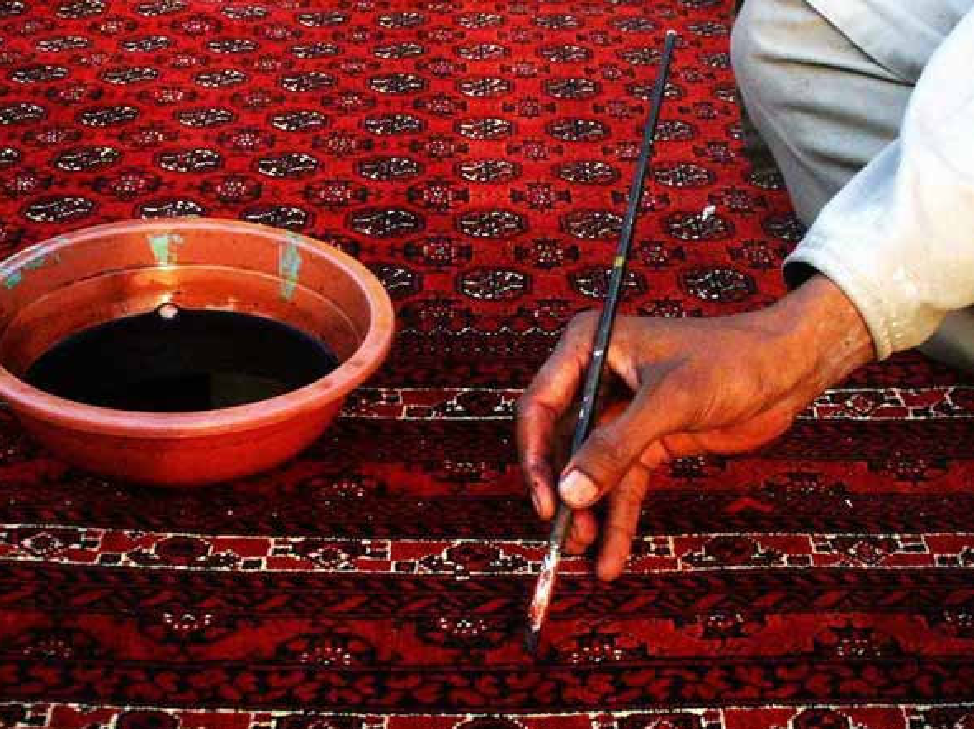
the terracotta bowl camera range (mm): 1017
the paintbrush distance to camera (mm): 804
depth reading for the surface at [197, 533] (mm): 905
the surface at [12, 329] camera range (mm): 952
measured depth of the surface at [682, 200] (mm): 1246
